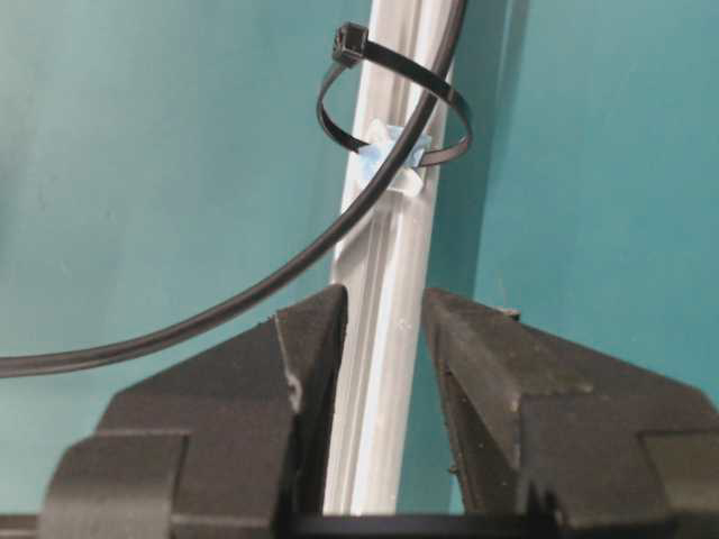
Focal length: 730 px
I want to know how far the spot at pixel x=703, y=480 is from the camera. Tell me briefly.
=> 6.9 cm.
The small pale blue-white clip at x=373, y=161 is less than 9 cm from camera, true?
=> Nope
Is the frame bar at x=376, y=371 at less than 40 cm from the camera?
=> Yep
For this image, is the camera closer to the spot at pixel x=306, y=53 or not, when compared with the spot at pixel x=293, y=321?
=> Nope
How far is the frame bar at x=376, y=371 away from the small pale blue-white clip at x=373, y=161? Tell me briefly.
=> roughly 6.4 cm
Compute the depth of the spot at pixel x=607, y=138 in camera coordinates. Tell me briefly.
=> The spot at pixel x=607, y=138 sits about 26.4 cm away.
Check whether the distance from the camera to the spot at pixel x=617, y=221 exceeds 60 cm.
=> Nope
